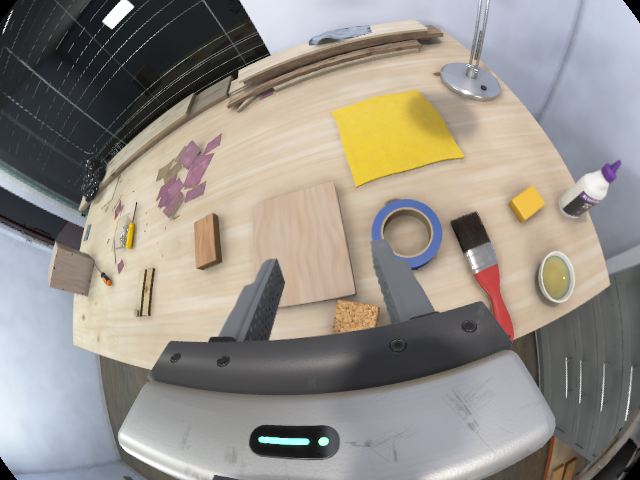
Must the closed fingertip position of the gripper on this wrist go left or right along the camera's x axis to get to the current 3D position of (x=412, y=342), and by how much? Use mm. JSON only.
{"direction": "right", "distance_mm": 20}

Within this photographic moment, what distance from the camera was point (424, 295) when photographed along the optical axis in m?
0.09

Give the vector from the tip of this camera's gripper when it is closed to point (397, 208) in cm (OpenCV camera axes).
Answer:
(12.0, -6.5, 20.4)

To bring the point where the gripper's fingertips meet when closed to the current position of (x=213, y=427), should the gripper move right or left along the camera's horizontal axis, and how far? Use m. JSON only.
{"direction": "left", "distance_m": 0.029}

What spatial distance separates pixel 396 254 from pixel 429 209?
9.2 cm

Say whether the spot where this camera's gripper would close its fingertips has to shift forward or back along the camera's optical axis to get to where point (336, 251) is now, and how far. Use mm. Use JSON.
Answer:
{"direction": "forward", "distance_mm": 223}

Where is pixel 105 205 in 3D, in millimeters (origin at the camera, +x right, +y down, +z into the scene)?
(-1073, -173, 807)

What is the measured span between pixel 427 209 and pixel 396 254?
0.295 feet

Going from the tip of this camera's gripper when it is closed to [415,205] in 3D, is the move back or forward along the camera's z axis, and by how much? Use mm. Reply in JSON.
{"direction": "forward", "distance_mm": 196}

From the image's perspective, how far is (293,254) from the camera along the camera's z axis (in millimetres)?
395

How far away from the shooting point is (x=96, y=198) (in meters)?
0.91

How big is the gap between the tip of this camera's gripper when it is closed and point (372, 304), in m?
0.23

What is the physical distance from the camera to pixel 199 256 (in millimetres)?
452

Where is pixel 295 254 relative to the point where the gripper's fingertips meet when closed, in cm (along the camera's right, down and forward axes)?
(-4.6, 1.0, 24.2)

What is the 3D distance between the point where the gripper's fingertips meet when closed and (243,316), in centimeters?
6.9

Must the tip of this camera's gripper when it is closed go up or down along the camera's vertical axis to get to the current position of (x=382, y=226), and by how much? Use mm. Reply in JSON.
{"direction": "up", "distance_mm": 36}

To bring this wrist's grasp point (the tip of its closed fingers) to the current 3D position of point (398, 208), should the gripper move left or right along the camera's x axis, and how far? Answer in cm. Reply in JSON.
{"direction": "right", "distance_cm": 12.1}

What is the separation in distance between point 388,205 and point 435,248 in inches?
4.01

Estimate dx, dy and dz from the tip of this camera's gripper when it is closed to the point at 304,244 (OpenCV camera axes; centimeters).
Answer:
(-3.0, -0.7, 24.3)

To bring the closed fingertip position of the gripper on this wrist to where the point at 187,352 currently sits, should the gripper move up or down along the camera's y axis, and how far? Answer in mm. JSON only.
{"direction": "down", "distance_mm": 23}
